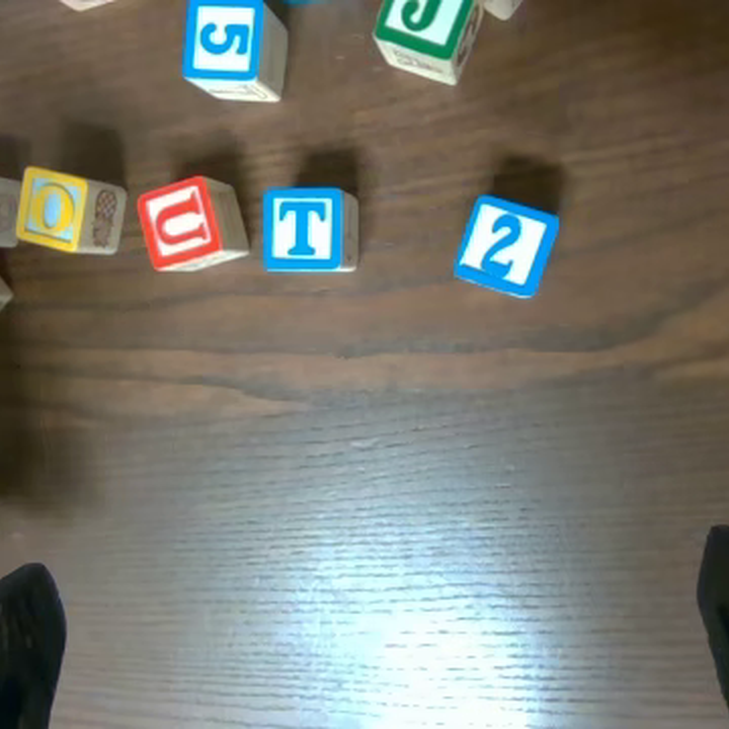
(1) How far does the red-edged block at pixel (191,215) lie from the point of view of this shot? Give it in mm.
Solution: I'd say 252 millimeters.
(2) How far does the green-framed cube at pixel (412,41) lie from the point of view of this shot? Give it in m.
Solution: Depth: 0.229 meters.
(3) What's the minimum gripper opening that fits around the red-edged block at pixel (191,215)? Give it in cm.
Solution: 3.9 centimeters or so.
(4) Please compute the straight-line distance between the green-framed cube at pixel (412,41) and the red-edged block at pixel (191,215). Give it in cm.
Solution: It's about 10.3 centimeters.
